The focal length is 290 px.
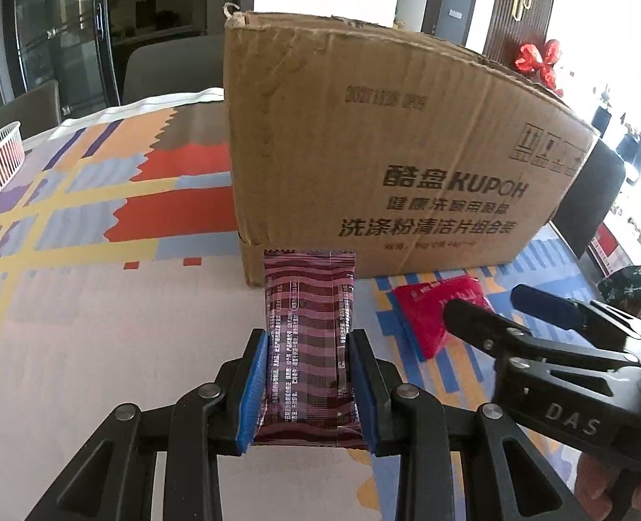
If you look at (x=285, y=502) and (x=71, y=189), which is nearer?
(x=285, y=502)

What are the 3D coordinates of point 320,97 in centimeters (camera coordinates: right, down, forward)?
(0.0, -5.8, 9.1)

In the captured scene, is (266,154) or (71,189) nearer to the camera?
(266,154)

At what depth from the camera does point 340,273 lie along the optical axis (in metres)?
0.143

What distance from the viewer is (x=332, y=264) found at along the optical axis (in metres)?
0.146

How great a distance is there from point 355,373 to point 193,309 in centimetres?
11.9

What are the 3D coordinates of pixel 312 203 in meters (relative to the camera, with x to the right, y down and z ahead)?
(-0.004, -0.027, 0.133)

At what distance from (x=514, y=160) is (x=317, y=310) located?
0.134 m

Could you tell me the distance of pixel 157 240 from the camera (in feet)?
0.661

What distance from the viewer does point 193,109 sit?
0.386 m

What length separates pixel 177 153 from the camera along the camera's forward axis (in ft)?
0.949

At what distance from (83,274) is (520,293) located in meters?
0.327

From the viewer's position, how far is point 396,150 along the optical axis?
0.377 feet

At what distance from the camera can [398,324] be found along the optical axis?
0.179 m

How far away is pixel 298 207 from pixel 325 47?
0.243 ft

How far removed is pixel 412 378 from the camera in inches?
6.11

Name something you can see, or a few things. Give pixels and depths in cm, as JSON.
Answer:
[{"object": "cardboard box", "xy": [395, 149], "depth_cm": 11.4}, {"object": "red packet", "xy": [433, 318], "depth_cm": 16.5}, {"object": "patterned tablecloth", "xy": [78, 275], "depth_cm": 16.9}, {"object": "dark maroon striped snack bar", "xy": [309, 346], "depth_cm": 11.7}]

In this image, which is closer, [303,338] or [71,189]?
[303,338]
